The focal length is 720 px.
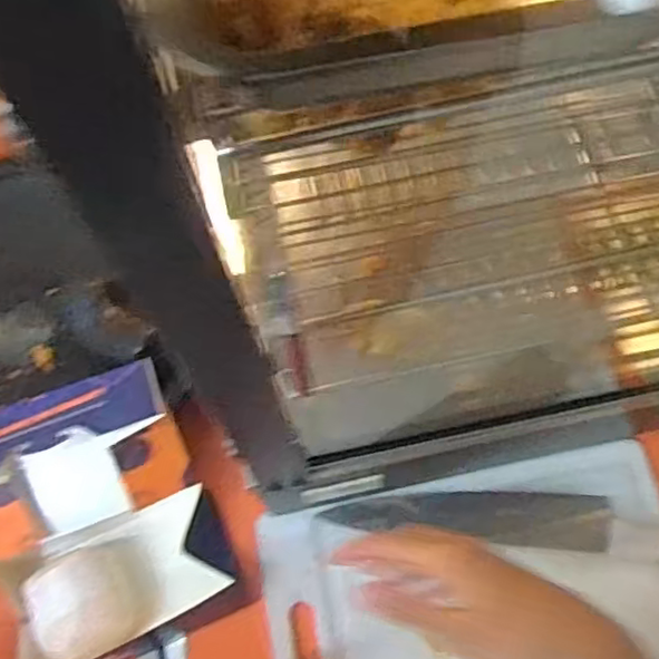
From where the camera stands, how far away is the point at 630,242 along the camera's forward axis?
0.575 meters

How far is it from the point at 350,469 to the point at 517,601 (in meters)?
0.189

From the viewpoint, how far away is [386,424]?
0.537 metres

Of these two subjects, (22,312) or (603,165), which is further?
(22,312)

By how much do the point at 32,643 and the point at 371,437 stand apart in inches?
11.57

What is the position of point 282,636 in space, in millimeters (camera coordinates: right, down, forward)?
(-38, 248, 571)

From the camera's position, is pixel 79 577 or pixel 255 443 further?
pixel 79 577

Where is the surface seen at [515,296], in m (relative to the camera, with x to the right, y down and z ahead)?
(0.144, -0.026, 0.555)

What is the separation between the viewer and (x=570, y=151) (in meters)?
0.593

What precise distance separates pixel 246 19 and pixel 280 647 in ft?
1.519

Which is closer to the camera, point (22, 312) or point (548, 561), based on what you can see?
point (548, 561)

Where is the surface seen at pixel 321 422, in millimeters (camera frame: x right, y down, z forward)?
(-5, 66, 514)

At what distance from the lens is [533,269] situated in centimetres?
56.4

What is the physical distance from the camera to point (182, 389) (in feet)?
1.887

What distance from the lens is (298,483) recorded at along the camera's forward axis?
1.697ft

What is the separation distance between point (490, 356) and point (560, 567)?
177 millimetres

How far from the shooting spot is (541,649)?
361 mm

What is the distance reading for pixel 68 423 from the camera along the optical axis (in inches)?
22.33

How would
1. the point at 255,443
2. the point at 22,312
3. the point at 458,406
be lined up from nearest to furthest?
1. the point at 255,443
2. the point at 458,406
3. the point at 22,312

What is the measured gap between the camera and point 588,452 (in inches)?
24.61

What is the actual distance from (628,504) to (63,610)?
0.464 meters

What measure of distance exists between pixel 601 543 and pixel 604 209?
27.3 centimetres

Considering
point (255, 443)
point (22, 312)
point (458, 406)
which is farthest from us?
point (22, 312)
